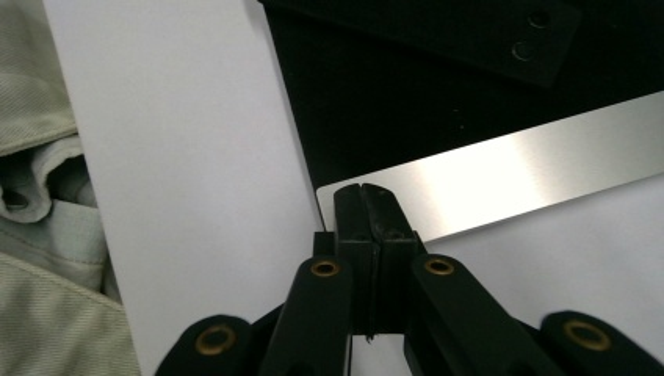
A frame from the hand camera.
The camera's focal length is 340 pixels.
Q: How far does the spot at pixel (140, 234) lie from the point of view of this shot? (in centimeters)
A: Seen from the camera, the spot at pixel (140, 234) lies at a depth of 12.5 centimetres.
Q: Checking: how far is the spot at pixel (104, 173) from my camera right now? (in centimeters)
A: The picture puts the spot at pixel (104, 173) at a depth of 13.2 centimetres.
Q: What's the length of the vector from the spot at pixel (530, 284) to the spot at pixel (265, 113)? (in centimeters)
A: The 3D distance between the spot at pixel (530, 284) and the spot at pixel (265, 113) comes to 11.4 centimetres.
Q: Is the separation between the spot at pixel (530, 284) and the camera under 30 centimetres?
A: yes
Q: Work out how far the spot at pixel (265, 113) is from the camera's viewpoint. (in centimeters)
A: Relative to the camera, the spot at pixel (265, 113) sits at a depth of 13.5 centimetres.
Q: the depth at the spot at pixel (182, 279)? (in centimeters)
A: The distance between the lens and the spot at pixel (182, 279) is 12.0 centimetres.
Q: Tell me how far into the scene the spot at pixel (636, 60) sits, measured from the camera. (in centimeters)
A: The spot at pixel (636, 60) has a depth from the camera of 13.1 centimetres.
Q: Need depth of the spot at pixel (469, 155) from the camera. (in centimeters)
A: The estimated depth of the spot at pixel (469, 155) from the camera is 12.5 centimetres.
